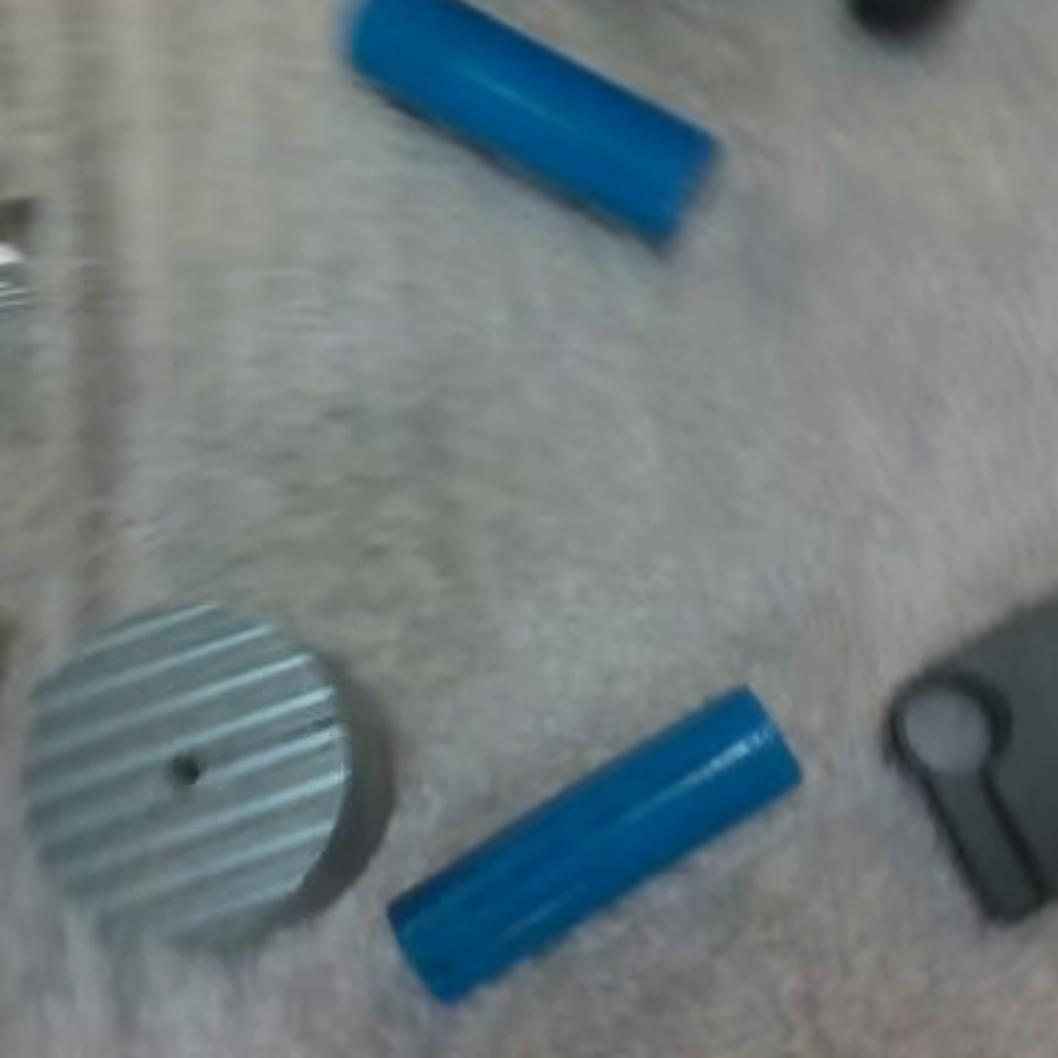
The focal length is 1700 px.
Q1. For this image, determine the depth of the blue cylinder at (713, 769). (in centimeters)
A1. Its depth is about 25.1 centimeters.

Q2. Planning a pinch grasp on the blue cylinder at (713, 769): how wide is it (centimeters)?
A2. Looks like 1.7 centimeters.

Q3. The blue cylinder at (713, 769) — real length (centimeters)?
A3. 6.5 centimeters end to end.

